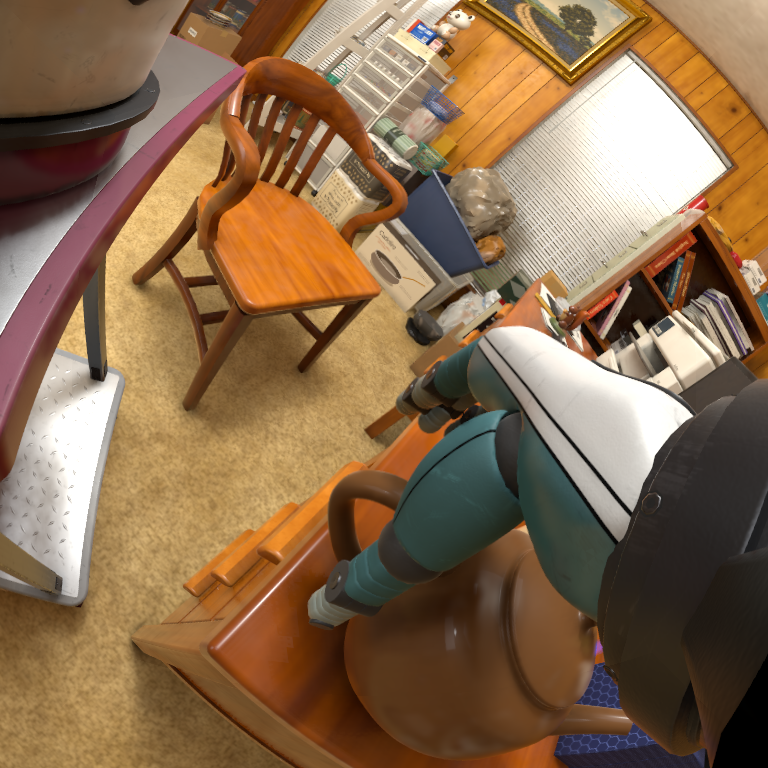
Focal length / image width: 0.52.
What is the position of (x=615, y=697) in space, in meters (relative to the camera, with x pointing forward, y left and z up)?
(0.250, -0.222, -0.301)

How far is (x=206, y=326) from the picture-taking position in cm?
121.9

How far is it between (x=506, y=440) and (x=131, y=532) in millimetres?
957

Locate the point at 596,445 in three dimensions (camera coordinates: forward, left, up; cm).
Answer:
(6.1, -3.7, -1.1)

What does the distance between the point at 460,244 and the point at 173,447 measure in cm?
169.7

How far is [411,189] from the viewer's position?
225.3 centimetres

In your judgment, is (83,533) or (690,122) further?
(690,122)

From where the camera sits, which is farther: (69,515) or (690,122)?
(690,122)

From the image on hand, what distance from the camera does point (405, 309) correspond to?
2159 mm

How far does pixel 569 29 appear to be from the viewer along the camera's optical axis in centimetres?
148.9

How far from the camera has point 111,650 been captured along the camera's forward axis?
56.1 cm

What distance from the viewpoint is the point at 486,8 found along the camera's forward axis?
1620mm

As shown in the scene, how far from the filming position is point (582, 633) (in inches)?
5.58

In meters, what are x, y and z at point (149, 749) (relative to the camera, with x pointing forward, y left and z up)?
(0.469, 0.489, -0.763)

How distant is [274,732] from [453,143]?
2.576m

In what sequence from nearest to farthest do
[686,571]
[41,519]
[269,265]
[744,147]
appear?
1. [686,571]
2. [41,519]
3. [269,265]
4. [744,147]

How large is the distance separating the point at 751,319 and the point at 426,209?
1753 millimetres

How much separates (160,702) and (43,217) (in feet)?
3.067

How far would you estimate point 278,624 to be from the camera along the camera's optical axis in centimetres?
18.8

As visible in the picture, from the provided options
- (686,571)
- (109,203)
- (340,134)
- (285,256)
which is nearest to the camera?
(686,571)

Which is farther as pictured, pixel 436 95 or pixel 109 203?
pixel 436 95

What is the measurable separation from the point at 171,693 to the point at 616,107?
308.4 centimetres

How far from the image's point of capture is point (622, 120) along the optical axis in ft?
5.382
